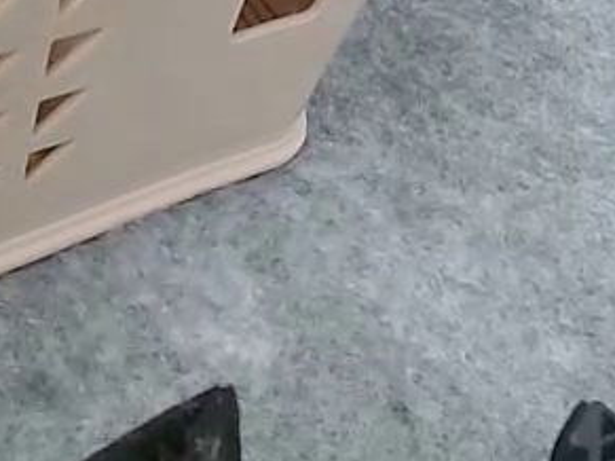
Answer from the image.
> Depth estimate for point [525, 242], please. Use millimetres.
241 mm
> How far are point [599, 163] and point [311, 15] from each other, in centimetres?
10.4 cm
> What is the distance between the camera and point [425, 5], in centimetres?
27.5 cm
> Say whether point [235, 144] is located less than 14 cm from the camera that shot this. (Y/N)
N
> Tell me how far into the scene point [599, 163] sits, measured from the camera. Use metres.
0.262 m
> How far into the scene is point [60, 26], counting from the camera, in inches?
6.0 in
